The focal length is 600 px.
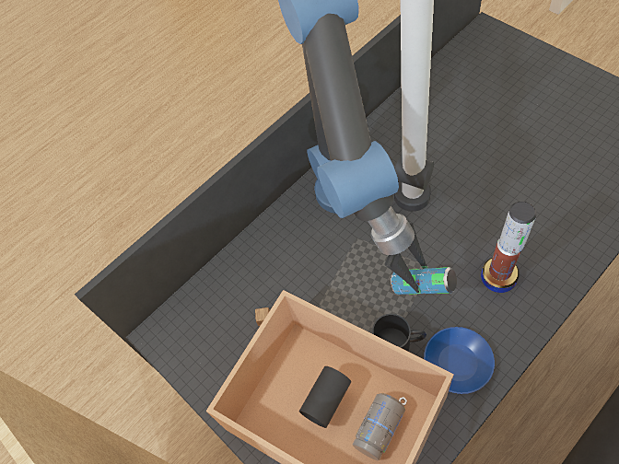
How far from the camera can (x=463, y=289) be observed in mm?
1450

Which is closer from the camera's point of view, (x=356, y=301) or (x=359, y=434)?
(x=359, y=434)

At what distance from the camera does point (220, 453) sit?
217.6 cm

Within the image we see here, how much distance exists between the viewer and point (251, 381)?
134.0 cm

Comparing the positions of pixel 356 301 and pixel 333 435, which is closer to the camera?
pixel 333 435

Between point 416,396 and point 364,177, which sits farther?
point 416,396

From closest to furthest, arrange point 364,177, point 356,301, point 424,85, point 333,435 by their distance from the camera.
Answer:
point 364,177 < point 424,85 < point 333,435 < point 356,301

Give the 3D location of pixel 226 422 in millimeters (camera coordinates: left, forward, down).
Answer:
(165, 1183, 377)

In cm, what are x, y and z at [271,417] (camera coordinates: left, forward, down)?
(8.6, 134.4, 41.8)

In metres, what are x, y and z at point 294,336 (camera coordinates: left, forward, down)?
(0.037, 1.435, 0.252)

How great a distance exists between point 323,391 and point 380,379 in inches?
6.63

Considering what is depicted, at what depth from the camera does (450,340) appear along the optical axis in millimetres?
1381

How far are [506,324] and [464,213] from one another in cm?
31.7

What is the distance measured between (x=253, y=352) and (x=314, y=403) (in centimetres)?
16.8

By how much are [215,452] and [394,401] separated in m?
1.148

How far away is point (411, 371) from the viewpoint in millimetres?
1273

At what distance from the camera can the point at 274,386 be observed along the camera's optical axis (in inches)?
54.31

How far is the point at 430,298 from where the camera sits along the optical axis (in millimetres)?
1448

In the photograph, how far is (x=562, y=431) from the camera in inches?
81.97

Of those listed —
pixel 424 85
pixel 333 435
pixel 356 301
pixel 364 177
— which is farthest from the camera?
pixel 356 301

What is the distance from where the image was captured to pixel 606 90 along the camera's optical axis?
1.708 metres

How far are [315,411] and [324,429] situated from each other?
105 mm
